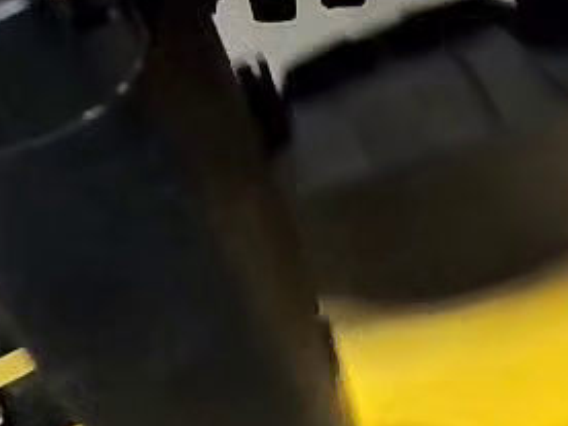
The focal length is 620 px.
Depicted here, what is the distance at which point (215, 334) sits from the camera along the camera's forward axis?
0.06 metres

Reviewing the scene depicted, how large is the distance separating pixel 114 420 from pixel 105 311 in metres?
0.01

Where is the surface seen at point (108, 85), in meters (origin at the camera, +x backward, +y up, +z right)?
(-0.050, 0.010, -0.014)

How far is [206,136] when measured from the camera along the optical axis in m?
0.06

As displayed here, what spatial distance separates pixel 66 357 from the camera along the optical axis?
0.06 m

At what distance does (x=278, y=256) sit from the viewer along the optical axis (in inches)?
2.58

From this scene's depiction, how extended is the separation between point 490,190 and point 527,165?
0.01 meters

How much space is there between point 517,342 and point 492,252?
0.093 ft

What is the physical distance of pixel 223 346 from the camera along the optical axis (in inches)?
2.52

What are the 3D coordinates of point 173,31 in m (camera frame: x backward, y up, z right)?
(-0.054, 0.016, -0.010)

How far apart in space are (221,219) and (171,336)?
1.3 cm

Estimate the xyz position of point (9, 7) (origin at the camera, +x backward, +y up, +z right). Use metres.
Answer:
(-0.046, 0.016, -0.021)

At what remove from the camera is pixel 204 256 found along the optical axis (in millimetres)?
59

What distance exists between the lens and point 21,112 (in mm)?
49

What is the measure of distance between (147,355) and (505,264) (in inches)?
5.90

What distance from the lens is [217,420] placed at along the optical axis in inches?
2.73

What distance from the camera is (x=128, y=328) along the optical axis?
0.06 meters
